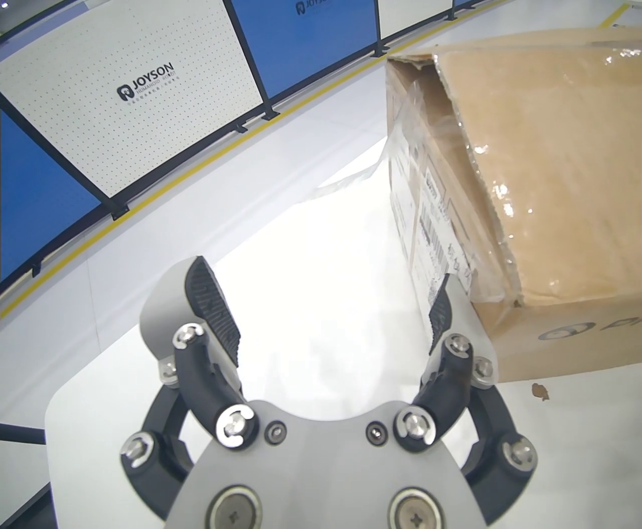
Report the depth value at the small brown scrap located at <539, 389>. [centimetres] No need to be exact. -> 18 centimetres.
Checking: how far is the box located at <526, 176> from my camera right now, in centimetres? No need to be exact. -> 10 centimetres.
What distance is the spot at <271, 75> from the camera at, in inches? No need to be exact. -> 77 inches.
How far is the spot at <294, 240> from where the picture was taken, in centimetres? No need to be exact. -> 33 centimetres.
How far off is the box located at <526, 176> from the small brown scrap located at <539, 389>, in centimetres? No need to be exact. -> 18 centimetres.
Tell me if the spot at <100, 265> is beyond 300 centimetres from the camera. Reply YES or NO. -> NO.
